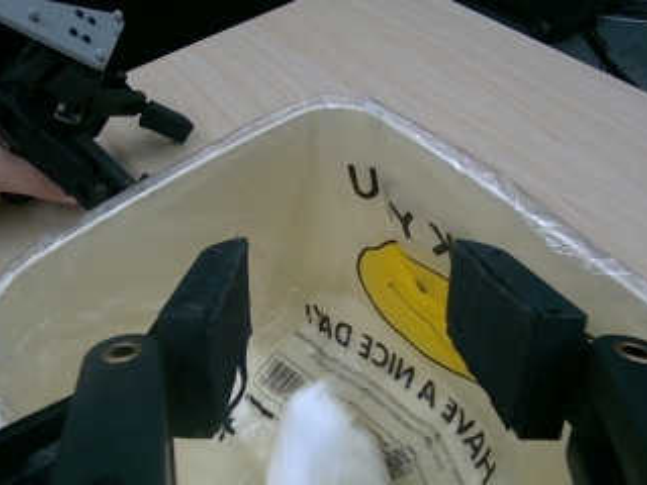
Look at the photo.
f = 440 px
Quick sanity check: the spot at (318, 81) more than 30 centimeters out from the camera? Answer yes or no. yes
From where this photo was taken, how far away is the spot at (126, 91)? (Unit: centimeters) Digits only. 33.3
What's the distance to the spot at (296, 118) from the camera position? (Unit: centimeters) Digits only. 17.6
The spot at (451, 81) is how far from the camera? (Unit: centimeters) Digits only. 42.1
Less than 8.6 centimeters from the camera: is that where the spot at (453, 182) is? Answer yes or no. no
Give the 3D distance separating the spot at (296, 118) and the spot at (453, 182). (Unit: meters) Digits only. 0.067
